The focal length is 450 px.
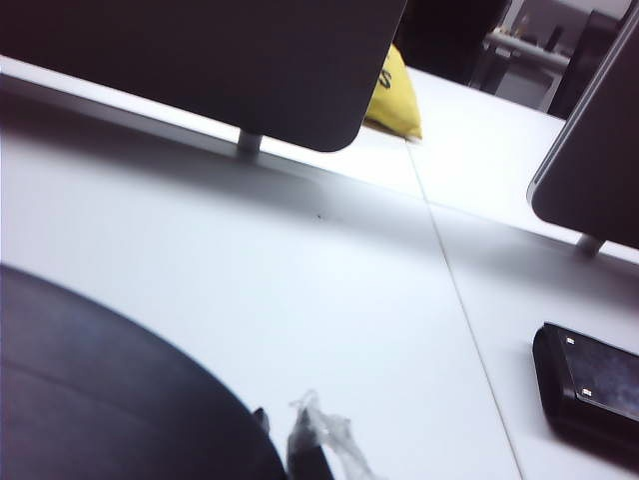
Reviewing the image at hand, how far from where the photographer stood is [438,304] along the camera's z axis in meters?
0.349

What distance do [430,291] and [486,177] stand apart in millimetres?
329

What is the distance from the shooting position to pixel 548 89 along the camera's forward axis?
350.5cm

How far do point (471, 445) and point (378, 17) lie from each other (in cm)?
33.2

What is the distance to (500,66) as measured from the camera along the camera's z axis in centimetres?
352.6

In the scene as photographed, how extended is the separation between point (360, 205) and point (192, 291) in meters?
0.212

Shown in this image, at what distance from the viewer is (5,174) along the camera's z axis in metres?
0.323

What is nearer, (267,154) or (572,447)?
(572,447)

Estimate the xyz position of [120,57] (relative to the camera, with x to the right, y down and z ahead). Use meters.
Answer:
(-0.183, -0.162, 0.408)

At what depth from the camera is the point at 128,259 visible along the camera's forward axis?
289mm

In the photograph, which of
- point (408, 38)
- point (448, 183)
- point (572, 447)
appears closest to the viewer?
point (572, 447)

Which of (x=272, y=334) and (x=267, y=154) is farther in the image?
(x=267, y=154)

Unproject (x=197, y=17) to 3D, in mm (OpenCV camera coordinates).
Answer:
(-109, -188, 388)

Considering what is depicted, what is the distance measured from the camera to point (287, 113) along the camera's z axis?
43.6 centimetres

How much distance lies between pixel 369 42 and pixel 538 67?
3.601 meters

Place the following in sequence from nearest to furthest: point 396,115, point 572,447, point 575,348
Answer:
point 572,447, point 575,348, point 396,115

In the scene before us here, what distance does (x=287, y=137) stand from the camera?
45.1 centimetres

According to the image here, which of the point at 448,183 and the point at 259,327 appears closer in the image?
the point at 259,327

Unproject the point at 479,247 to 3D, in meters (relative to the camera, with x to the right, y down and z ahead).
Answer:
(0.153, 0.009, 0.450)

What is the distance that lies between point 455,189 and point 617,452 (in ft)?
1.122

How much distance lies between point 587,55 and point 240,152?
5.189 ft

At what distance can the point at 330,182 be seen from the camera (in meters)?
0.469

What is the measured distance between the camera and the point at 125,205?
0.334 metres
